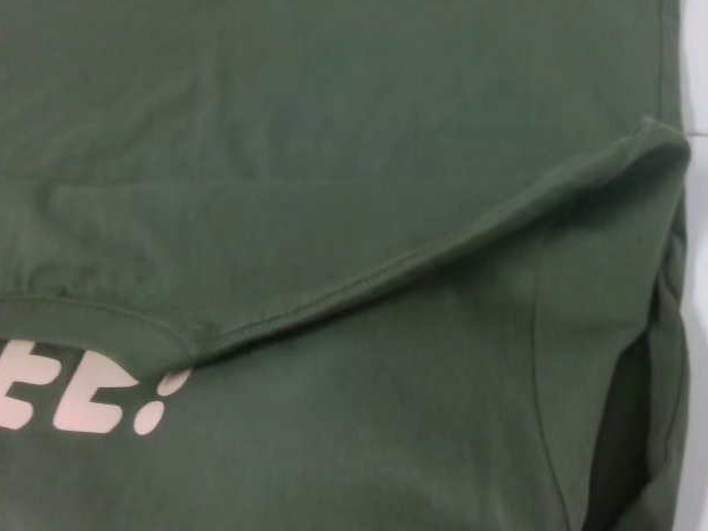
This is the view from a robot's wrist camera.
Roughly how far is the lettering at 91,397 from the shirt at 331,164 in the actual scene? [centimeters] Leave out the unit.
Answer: 13.9
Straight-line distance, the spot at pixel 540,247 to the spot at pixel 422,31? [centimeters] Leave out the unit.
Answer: 15.6
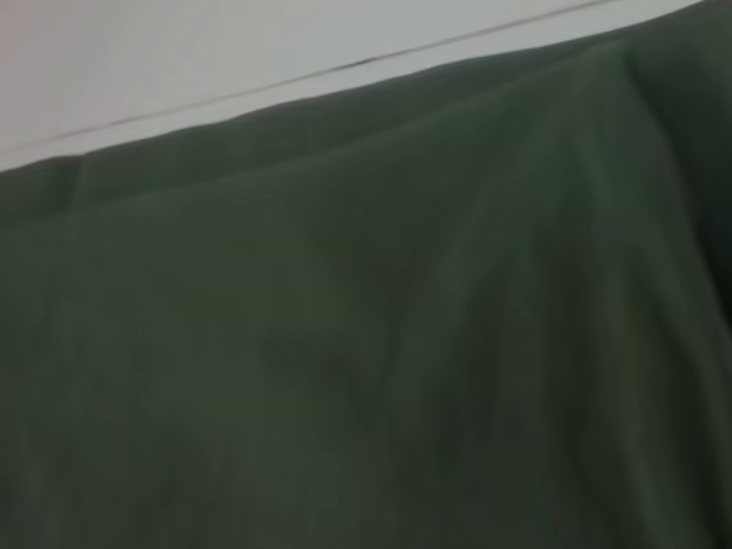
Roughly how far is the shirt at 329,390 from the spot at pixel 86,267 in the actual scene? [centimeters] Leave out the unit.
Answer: 12.9
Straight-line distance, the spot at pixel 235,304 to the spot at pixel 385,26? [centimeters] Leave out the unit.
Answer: 11.5
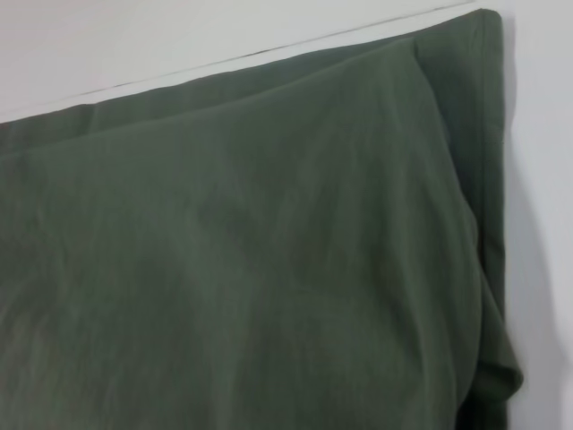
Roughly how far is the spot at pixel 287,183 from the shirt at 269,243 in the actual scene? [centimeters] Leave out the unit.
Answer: 3.3
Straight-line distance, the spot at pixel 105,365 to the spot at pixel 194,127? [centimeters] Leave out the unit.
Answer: 14.4
